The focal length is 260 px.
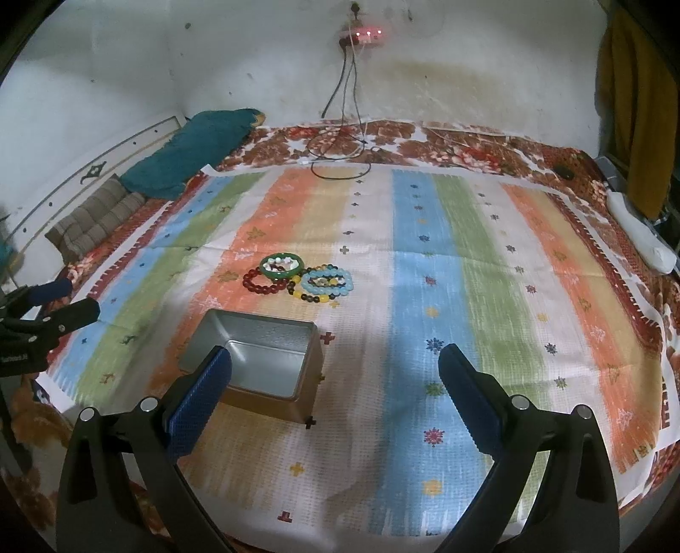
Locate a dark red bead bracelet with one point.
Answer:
[261,283]

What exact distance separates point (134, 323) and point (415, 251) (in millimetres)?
510

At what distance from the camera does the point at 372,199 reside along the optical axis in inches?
22.74

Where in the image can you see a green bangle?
(282, 265)

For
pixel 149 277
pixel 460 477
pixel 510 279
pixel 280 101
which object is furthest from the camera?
pixel 280 101

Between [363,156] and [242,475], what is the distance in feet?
2.808

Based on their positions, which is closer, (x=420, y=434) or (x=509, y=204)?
(x=420, y=434)

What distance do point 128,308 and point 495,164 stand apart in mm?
1091

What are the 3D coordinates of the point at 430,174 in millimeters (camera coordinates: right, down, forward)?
(261, -299, 679)

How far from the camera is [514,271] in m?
0.389

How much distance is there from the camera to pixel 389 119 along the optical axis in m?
0.898

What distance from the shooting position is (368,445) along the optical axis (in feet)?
0.731

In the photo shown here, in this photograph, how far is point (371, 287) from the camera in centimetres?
38.4

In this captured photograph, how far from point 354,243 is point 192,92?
4.105ft

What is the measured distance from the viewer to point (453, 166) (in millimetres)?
724

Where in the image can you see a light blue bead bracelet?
(327, 281)

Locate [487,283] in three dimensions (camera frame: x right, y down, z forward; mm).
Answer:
(239, 8, 374)

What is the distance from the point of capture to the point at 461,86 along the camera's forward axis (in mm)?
738

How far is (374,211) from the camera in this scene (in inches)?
21.18
